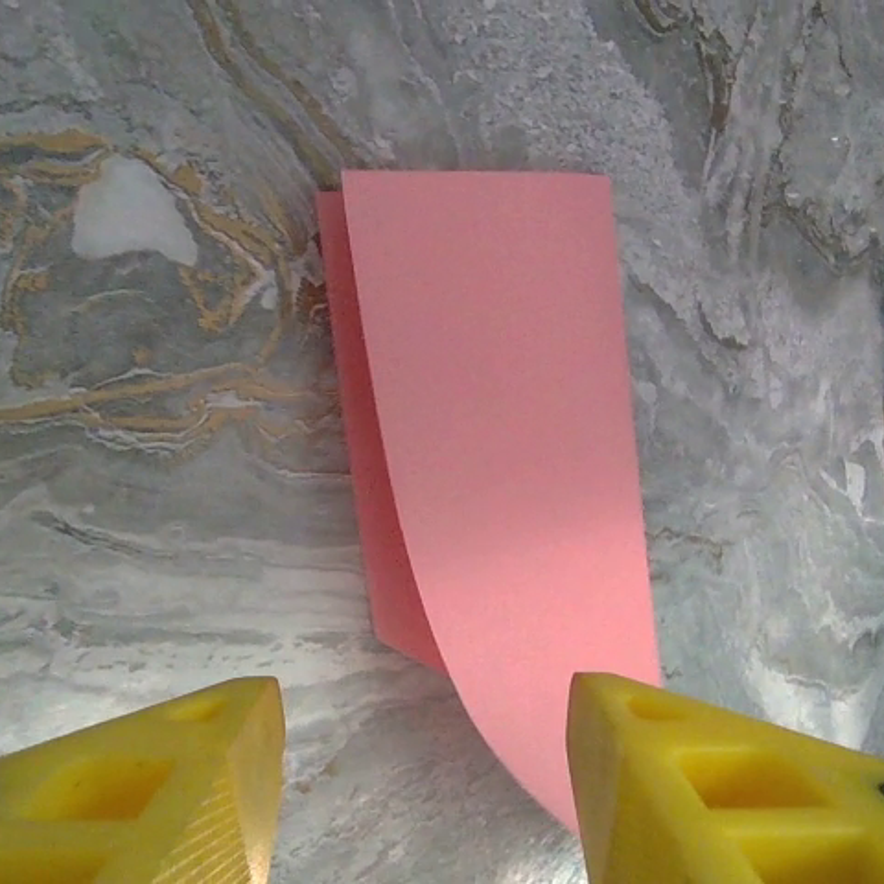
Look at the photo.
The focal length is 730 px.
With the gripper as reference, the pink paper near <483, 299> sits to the right.
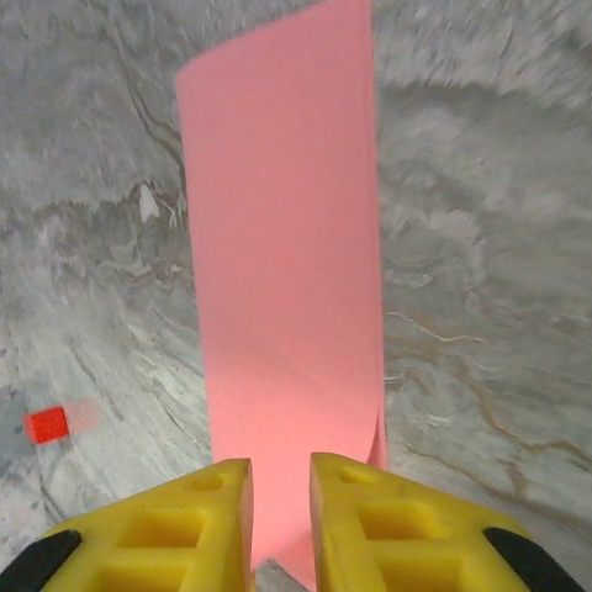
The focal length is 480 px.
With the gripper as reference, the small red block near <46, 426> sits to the left.
